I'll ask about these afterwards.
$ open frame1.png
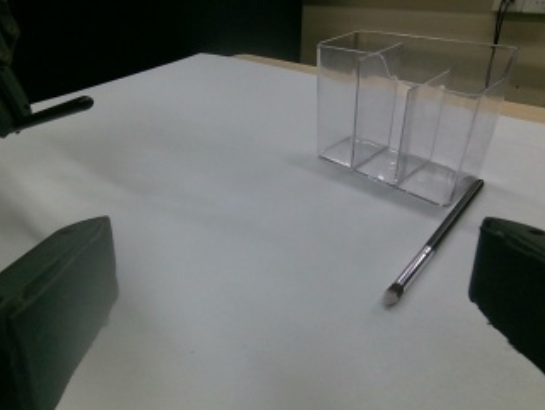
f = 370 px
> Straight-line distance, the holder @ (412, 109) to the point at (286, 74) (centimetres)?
33.6 cm
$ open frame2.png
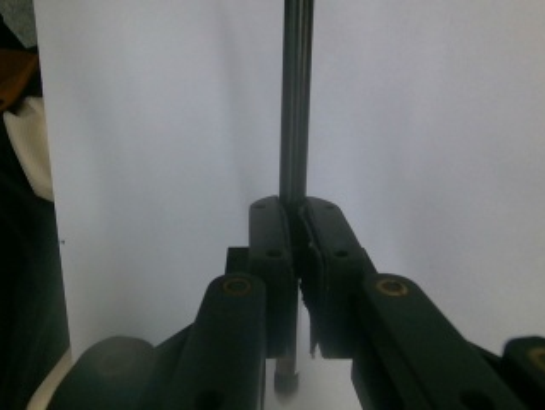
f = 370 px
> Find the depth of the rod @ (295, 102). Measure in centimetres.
8.8 cm
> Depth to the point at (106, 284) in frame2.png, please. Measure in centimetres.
18.4 cm
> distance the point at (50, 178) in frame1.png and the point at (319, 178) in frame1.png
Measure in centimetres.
25.5 cm
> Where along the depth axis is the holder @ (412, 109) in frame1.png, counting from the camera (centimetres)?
25.6 cm
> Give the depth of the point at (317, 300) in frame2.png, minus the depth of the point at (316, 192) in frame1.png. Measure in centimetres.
-22.5 cm
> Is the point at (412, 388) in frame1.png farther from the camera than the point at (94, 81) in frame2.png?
no
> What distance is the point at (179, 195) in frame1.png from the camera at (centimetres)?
31.0 cm
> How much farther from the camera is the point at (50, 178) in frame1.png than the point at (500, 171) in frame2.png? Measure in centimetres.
16.6 cm
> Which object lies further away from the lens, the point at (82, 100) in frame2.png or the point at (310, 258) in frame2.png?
the point at (82, 100) in frame2.png
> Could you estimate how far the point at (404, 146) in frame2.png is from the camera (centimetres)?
18.4 cm
